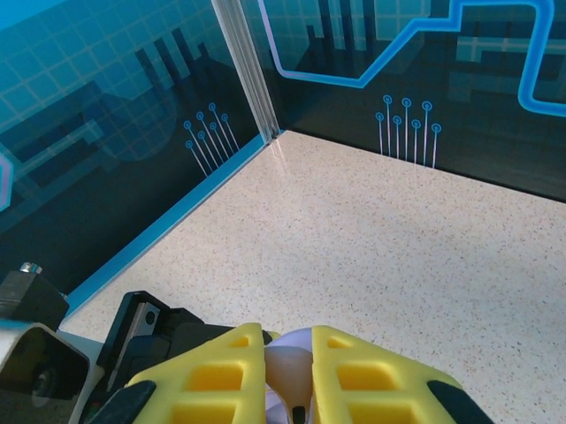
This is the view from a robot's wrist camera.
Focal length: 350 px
State how much farther from the camera point x=78, y=16 is than the purple earbud at x=287, y=371. Give it in centimetres. Answer in JSON.
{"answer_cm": 46.1}

Please give distance of point x=518, y=405 from the purple earbud at x=287, y=371. Give it in centimetres. Answer in JSON.
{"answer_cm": 42.0}

Determine the distance from point x=125, y=308 to point x=78, y=16. Give it in centimetres. Answer in JSON.
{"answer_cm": 58.9}

Who's closer to the camera, point x=470, y=300 or point x=518, y=405? Answer in JSON.
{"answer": "point x=518, y=405"}

